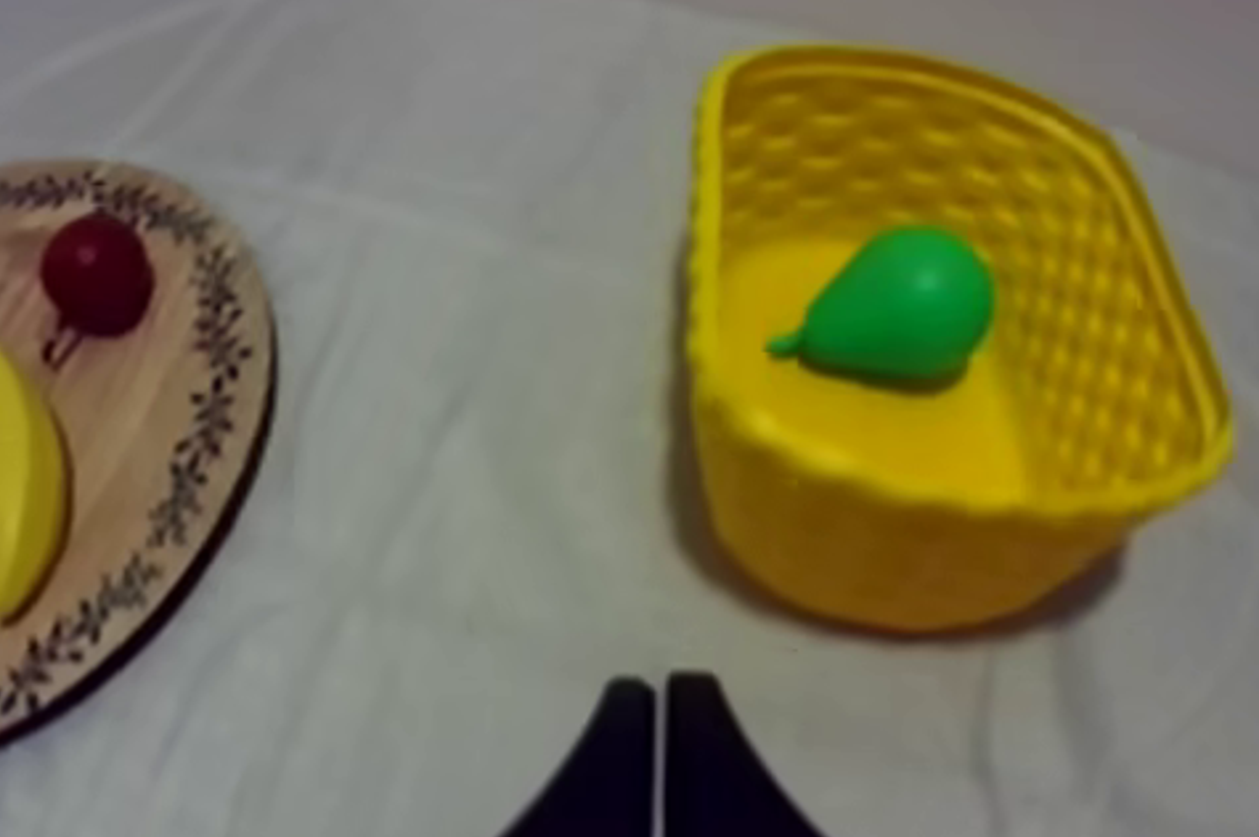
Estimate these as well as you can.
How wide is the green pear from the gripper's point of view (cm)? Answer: 7.1 centimetres
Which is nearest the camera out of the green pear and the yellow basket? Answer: The yellow basket
